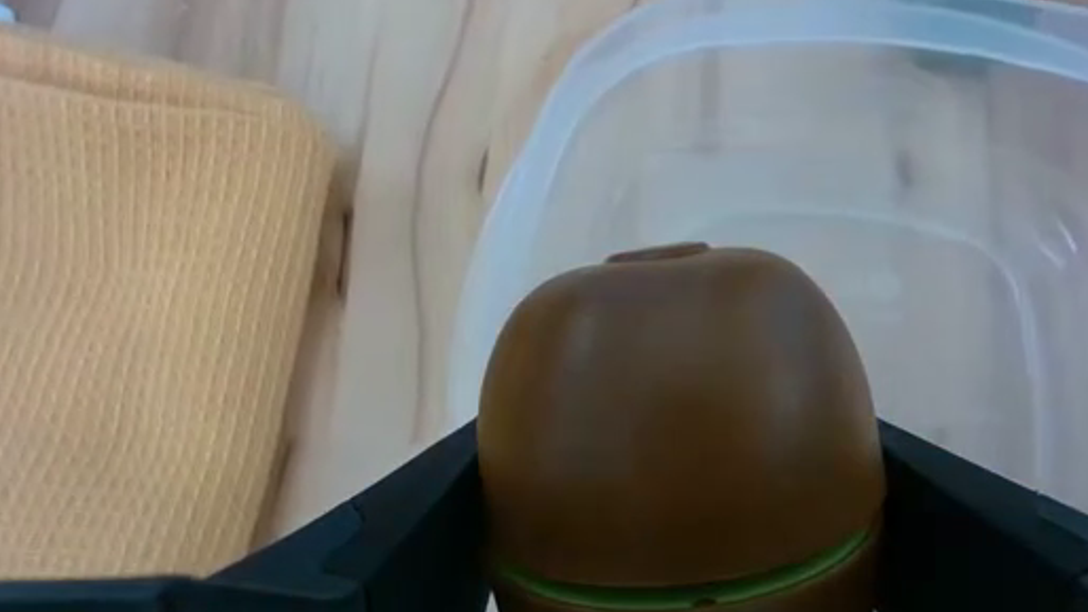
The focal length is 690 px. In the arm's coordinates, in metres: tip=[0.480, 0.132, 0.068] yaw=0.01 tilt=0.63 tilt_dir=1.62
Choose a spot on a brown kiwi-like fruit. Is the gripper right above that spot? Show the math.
Brown kiwi-like fruit: at (676, 445)
Where the gripper would land: (667, 444)
Gap right in the picture ≈ -0.001 m
Gap up in the picture ≈ -0.004 m
Picture right, in the arm's axes = (cos(yaw), sin(yaw)) = (cos(0.01), sin(0.01)) = (1.000, 0.010)
Picture up, in the arm's axes = (-sin(yaw), cos(yaw)) = (-0.010, 1.000)
Move = gap right * picture right + gap up * picture up = -0.001 * (1.000, 0.010) + (-0.004) * (-0.010, 1.000) = (-0.001, -0.004) m
Target = tip + move = (0.480, 0.132) + (-0.001, -0.004) = (0.479, 0.128) m
Length of the move = sqrt((-0.001)^2 + (-0.004)^2) = 0.004 m
Lined up (within 0.02 m)? 0.004 < 0.02, so yes
